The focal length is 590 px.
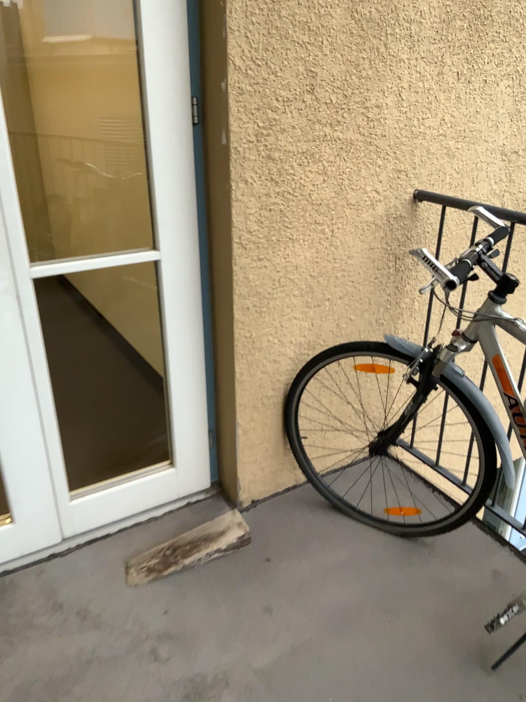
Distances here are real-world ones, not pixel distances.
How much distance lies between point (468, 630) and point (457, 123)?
1568 mm

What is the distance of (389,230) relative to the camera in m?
1.99

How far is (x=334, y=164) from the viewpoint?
1.78m

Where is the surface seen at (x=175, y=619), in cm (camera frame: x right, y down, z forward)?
(-24, 77, 164)

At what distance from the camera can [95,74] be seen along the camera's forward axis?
2.89 metres

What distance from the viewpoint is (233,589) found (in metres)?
1.74

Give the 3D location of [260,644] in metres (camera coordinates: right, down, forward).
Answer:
(0.00, 0.80, 1.57)

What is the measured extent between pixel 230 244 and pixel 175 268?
0.22 meters

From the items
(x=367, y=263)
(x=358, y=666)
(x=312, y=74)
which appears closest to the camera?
(x=358, y=666)

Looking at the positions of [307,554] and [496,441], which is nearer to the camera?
[496,441]

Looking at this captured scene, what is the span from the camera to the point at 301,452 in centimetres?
206

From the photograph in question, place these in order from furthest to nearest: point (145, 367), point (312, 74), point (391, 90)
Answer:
1. point (145, 367)
2. point (391, 90)
3. point (312, 74)

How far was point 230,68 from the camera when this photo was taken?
1.51 m

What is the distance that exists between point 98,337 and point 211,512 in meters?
1.75

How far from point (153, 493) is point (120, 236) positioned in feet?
5.41

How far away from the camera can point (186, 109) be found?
5.35ft

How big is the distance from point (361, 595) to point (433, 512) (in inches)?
19.0

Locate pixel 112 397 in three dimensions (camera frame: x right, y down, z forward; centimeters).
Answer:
(-71, 26, 281)

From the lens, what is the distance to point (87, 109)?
2969 millimetres

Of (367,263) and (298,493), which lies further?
(298,493)

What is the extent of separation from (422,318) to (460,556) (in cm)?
84

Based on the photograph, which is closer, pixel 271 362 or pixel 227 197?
pixel 227 197

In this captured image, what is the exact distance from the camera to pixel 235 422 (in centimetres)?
198
